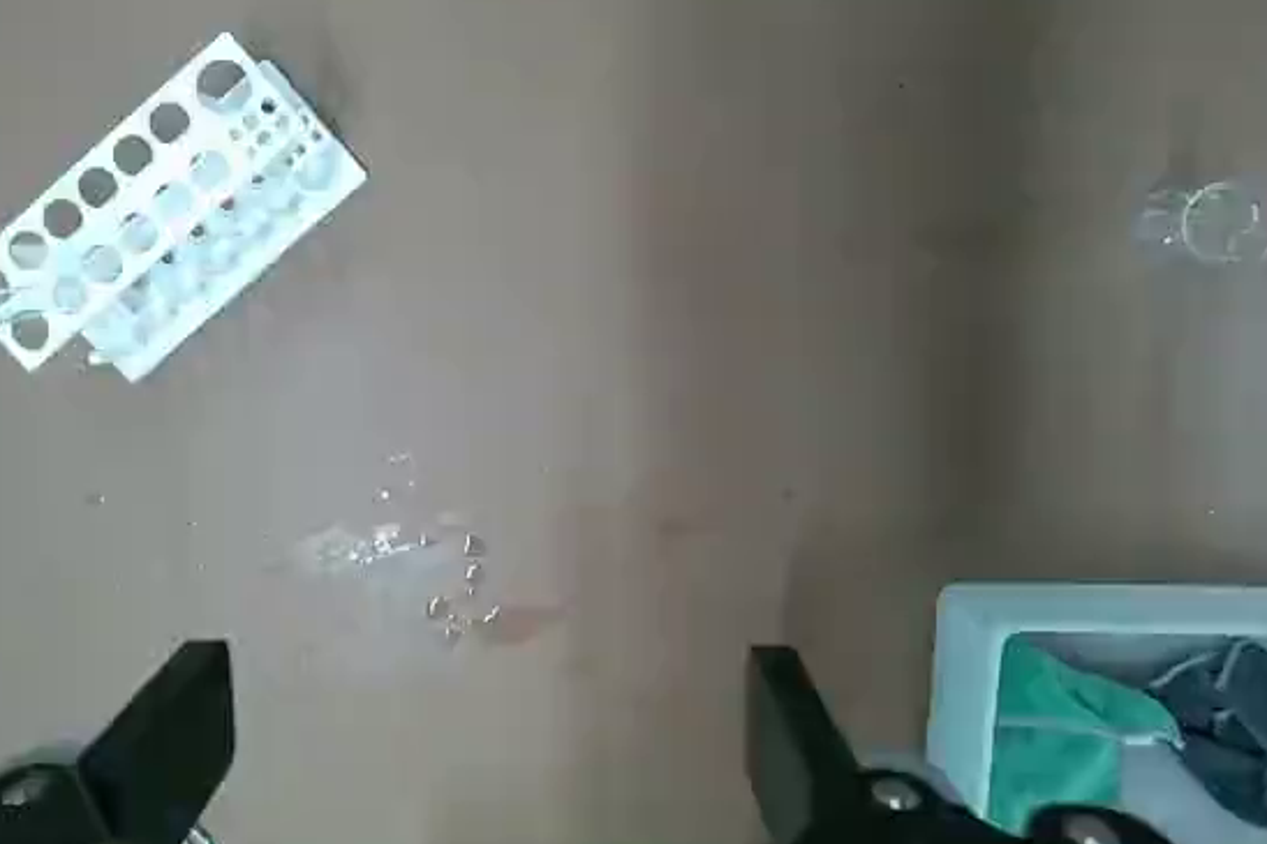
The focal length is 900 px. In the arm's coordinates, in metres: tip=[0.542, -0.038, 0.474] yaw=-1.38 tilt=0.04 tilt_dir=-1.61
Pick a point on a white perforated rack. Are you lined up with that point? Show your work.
White perforated rack: at (223, 169)
Spot straight below the gripper: (518, 349)
Error right in the image ~ -0.166 m
Error up in the image ~ 0.117 m
Image right, in the arm's axes = (cos(yaw), sin(yaw)) = (cos(-1.38), sin(-1.38)) = (0.190, -0.982)
Image up, in the arm's axes = (-sin(yaw), cos(yaw)) = (0.982, 0.190)
Move = error right * image right + error up * image up = -0.166 * (0.190, -0.982) + 0.117 * (0.982, 0.190) = (0.083, 0.185) m
New position = tip + move = (0.542, -0.038) + (0.083, 0.185) = (0.625, 0.147) m
Length of the move = sqrt(0.083**2 + 0.185**2) = 0.203 m
Lined up (within 0.02 m)? 0.203 >= 0.02, so no
